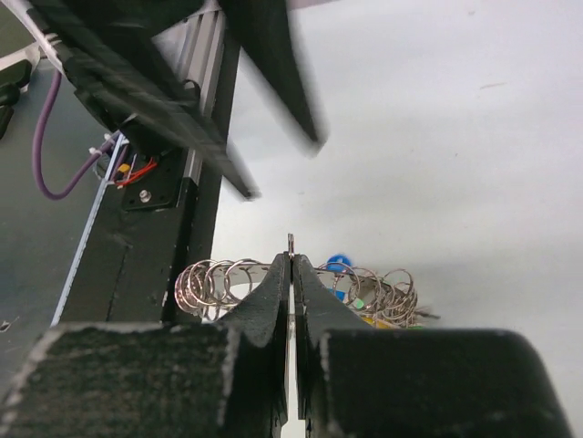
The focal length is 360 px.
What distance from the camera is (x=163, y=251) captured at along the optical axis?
384 millimetres

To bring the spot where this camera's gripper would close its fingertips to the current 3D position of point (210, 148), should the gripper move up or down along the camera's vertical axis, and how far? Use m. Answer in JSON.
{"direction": "up", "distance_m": 0.042}

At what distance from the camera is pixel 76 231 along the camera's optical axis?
433 millimetres

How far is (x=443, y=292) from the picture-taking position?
0.296 metres

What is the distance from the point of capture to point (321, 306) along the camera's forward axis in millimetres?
90

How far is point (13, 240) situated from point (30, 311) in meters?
0.121

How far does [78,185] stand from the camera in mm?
477

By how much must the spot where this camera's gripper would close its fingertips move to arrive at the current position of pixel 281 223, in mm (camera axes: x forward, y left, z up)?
(221, 13, 15)

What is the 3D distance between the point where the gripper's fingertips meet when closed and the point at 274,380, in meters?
0.098

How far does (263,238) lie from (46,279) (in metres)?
0.260

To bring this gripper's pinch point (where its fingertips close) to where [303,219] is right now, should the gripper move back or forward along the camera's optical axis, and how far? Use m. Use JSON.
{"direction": "forward", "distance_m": 0.217}

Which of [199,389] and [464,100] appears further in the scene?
[464,100]

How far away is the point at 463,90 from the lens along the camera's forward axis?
0.401 metres

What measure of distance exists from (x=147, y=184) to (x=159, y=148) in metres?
0.048

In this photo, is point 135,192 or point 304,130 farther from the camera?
point 135,192

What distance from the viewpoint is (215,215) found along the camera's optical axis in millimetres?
400

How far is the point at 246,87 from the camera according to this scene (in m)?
0.499

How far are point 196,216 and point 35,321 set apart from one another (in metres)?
0.202

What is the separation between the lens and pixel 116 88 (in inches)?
5.47

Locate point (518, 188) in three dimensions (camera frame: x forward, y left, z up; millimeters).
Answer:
(326, -206, 30)

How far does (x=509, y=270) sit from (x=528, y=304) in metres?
0.030

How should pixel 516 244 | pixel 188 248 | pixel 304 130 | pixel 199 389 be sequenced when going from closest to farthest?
pixel 199 389 → pixel 304 130 → pixel 516 244 → pixel 188 248

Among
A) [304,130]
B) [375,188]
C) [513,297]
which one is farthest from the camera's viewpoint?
[375,188]

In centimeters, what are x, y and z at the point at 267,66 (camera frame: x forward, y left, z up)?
(13.4, 1.1, 5.8)

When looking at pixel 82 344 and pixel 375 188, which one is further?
pixel 375 188

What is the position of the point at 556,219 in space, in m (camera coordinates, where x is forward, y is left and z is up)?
(0.304, -0.225, 0.002)

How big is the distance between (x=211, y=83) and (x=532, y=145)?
0.418 metres
